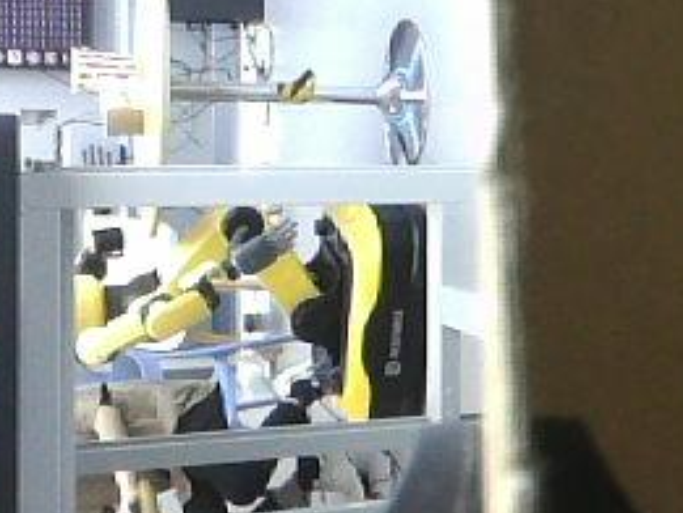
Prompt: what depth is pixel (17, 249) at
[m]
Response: By my estimate, pixel (17, 249) is 1.64 m from the camera.

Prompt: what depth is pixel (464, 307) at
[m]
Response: By my estimate, pixel (464, 307) is 2.82 m from the camera.

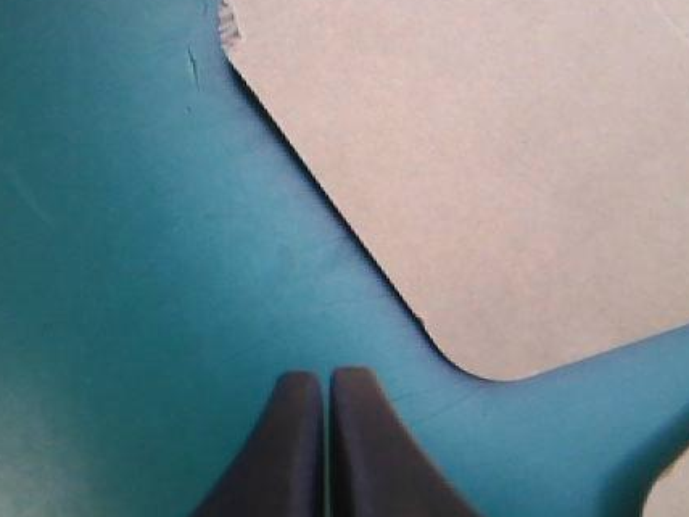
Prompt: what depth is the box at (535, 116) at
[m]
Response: By my estimate, the box at (535, 116) is 0.21 m from the camera.

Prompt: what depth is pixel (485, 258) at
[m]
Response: By my estimate, pixel (485, 258) is 0.20 m from the camera.

